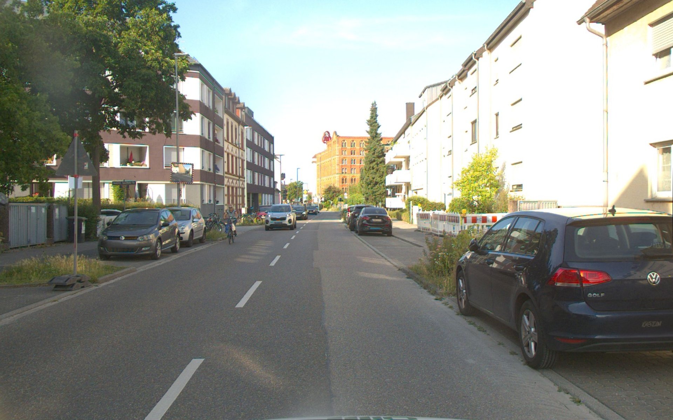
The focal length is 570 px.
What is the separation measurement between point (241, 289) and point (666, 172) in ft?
33.7

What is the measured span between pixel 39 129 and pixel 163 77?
40.9ft

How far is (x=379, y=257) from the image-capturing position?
1731 cm

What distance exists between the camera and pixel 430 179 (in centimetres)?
4832

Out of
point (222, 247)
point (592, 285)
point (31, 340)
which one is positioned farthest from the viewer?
point (222, 247)

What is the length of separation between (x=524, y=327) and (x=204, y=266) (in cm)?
1044

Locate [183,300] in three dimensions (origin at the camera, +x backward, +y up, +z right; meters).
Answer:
(-9.33, -1.47, -2.62)

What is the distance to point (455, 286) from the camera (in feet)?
32.4

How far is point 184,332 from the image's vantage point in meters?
6.92

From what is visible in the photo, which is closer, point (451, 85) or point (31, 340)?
point (31, 340)

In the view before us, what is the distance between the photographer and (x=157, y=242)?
16.4 metres

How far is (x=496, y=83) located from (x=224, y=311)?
25.5 m

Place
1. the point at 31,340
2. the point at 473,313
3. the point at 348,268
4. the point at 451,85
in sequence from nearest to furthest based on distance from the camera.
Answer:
the point at 31,340
the point at 473,313
the point at 348,268
the point at 451,85

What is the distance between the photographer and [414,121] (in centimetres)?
5642

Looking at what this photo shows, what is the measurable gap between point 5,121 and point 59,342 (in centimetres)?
1634

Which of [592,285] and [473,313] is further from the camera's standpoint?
[473,313]

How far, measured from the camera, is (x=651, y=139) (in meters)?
13.6

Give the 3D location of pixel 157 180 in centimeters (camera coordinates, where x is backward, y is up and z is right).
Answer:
(-4699, 211, -1531)

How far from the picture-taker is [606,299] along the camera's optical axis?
15.8ft

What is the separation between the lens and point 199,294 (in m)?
9.86

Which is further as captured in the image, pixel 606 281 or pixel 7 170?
pixel 7 170

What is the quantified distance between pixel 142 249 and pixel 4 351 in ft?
33.0

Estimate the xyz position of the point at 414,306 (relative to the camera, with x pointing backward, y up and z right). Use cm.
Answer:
(-868, -146, 112)
